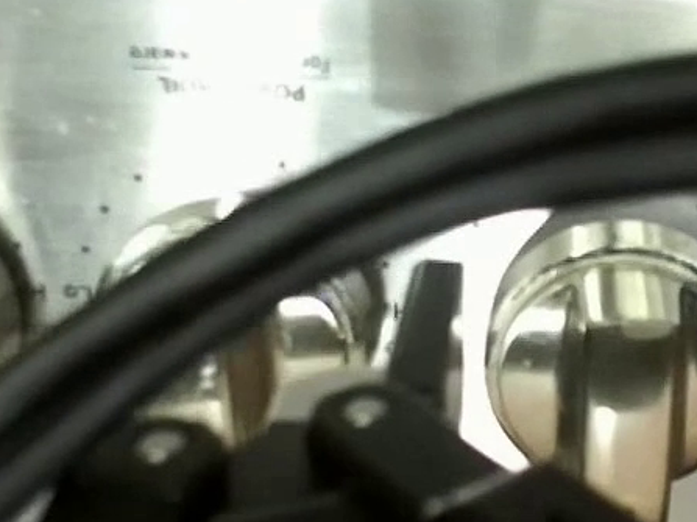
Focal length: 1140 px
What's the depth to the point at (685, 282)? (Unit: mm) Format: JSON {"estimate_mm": 191}
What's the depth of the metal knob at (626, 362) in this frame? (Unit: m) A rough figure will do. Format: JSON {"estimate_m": 0.19}
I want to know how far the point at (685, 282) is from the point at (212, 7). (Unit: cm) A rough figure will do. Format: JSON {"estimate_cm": 10}
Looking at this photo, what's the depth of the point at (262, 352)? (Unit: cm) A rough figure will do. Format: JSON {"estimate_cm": 20}
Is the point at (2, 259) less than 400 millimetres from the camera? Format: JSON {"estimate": true}
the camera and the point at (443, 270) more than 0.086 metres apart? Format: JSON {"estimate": true}
